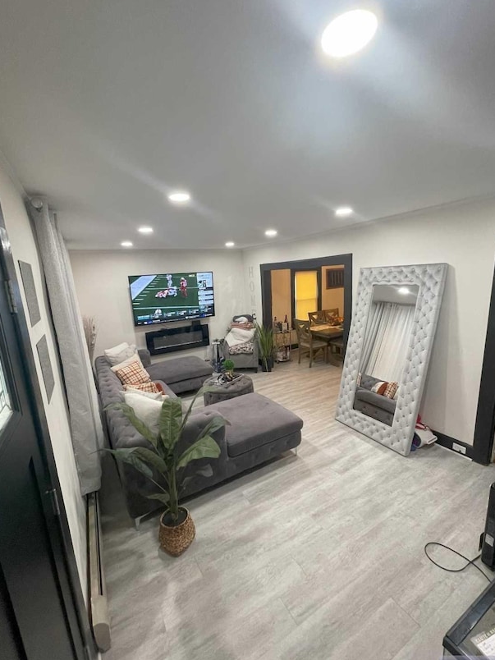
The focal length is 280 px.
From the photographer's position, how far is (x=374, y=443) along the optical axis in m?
3.02

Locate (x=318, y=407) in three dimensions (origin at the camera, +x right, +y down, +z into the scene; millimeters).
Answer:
(975, 1083, 3880)

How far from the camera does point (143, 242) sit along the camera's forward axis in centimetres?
409

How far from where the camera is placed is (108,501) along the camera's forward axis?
2386 millimetres

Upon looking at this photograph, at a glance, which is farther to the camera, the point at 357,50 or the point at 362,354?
the point at 362,354

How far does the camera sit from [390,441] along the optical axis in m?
2.92

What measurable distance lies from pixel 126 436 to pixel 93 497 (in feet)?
2.37

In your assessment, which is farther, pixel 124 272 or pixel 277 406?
pixel 124 272

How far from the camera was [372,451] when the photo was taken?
2885mm

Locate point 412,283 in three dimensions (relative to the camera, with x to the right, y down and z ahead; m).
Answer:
(1.74, -0.48, 3.00)

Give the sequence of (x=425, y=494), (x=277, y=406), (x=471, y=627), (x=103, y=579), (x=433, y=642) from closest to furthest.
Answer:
1. (x=471, y=627)
2. (x=433, y=642)
3. (x=103, y=579)
4. (x=425, y=494)
5. (x=277, y=406)

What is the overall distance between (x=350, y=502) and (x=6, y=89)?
297 centimetres

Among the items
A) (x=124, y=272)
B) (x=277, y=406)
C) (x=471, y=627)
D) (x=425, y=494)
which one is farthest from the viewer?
(x=124, y=272)

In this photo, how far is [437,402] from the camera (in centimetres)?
295

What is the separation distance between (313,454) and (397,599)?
4.40 ft

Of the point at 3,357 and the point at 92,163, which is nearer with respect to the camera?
the point at 3,357

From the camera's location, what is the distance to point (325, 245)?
4.16 meters

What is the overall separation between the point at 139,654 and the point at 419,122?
9.06 feet

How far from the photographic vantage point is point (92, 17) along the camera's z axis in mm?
629

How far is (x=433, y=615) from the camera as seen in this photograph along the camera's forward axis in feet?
4.89

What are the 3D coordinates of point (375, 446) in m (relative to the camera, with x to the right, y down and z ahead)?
(1.36, 1.24, 2.98)

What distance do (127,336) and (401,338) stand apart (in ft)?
14.1

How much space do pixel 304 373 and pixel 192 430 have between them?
11.0 ft
